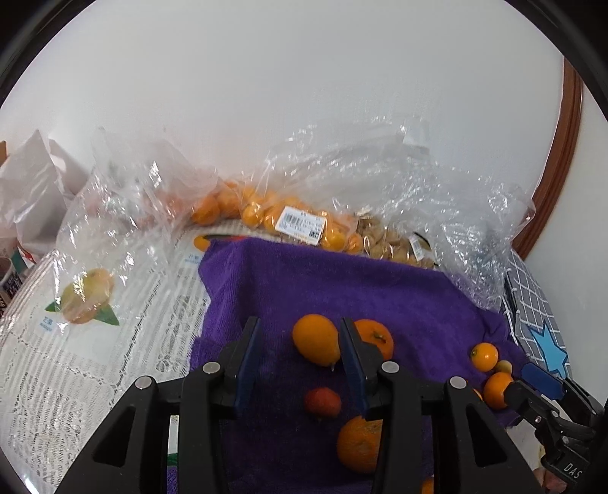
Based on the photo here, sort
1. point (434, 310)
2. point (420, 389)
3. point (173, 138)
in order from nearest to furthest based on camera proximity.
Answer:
1. point (420, 389)
2. point (434, 310)
3. point (173, 138)

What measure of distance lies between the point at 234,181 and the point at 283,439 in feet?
1.028

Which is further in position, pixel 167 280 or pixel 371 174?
pixel 371 174

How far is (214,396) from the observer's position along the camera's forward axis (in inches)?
2.59

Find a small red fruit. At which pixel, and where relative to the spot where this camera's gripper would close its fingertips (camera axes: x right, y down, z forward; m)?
[322, 402], offset (0.013, 0.048, -0.009)

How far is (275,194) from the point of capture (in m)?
0.304

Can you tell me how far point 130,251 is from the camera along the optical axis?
0.181m

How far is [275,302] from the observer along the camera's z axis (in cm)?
19.9

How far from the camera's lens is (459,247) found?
0.290 metres

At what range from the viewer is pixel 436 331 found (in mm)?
220

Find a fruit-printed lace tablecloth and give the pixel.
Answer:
(76, 342)

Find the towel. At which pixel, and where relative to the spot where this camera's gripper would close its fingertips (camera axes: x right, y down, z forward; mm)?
(342,281), offset (43, -17, 108)

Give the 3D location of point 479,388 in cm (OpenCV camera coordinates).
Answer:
(18.4, 12.9, 16.2)

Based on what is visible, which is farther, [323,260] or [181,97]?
[181,97]

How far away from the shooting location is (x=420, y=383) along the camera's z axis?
0.072m

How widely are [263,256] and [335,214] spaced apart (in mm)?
141

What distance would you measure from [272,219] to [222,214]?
70 mm

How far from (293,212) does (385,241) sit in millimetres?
133

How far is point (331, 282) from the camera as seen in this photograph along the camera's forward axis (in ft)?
0.772

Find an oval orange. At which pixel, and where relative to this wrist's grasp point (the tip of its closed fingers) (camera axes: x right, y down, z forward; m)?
(315, 339), offset (0.010, 0.016, 0.022)

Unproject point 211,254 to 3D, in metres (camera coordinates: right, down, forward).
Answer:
(-0.092, -0.010, 0.226)
